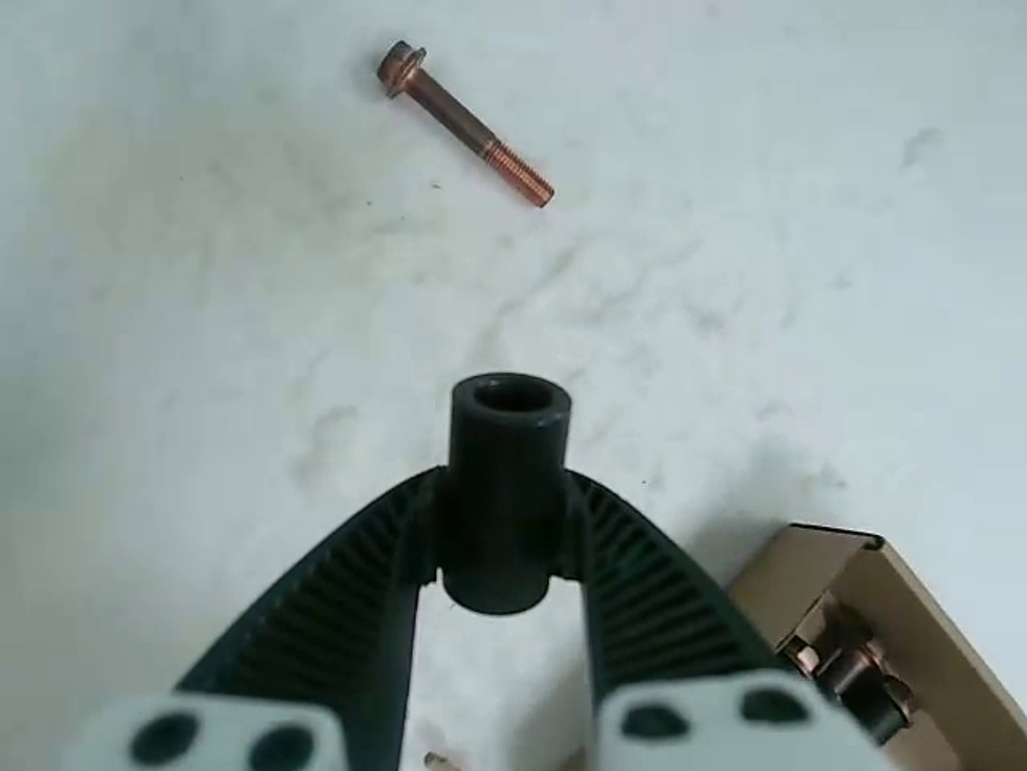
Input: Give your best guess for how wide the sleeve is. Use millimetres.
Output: About 23 mm across.
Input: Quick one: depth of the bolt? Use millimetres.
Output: About 261 mm.
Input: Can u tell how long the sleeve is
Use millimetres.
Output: 43 mm, roughly.
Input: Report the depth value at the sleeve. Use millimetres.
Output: Approximately 117 mm.
